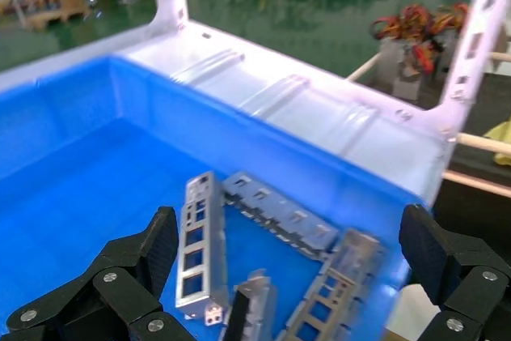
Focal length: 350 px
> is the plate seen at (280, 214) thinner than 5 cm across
yes
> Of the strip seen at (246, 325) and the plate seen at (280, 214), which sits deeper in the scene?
the plate
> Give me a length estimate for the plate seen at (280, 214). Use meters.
0.116 m
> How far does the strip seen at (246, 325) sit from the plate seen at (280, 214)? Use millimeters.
109 mm
